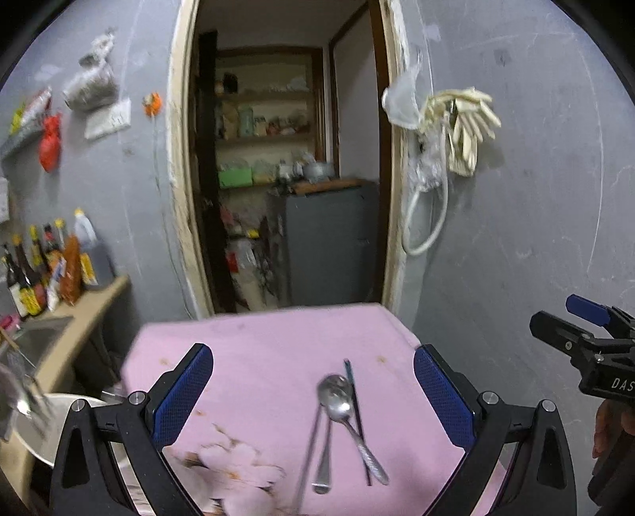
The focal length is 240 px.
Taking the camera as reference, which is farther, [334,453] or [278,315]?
[278,315]

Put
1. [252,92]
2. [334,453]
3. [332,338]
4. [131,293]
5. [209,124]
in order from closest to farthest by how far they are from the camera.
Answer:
[334,453] → [332,338] → [131,293] → [209,124] → [252,92]

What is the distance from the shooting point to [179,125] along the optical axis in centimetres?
50.5

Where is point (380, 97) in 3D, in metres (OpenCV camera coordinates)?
(0.239, -0.645, 0.684)

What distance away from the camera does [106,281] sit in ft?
1.730

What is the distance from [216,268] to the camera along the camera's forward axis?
144.6 cm

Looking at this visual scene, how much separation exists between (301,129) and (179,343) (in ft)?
6.150

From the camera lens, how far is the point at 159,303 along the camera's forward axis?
67.9 centimetres

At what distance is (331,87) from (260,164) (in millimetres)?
838

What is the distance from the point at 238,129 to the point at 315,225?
116.8 cm

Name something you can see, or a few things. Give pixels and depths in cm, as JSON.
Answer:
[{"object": "pink cloth-covered counter", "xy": [258, 349], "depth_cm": 35.2}, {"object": "patterned handle", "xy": [345, 413], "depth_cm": 25.5}]

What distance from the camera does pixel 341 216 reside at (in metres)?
1.116

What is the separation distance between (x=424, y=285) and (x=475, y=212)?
383 mm

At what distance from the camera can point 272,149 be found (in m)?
1.753

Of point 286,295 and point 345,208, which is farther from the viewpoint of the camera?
point 286,295

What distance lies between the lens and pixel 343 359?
1.119ft

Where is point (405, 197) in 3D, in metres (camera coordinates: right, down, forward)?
(0.308, -0.266, 0.751)

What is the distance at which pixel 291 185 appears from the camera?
1206 mm
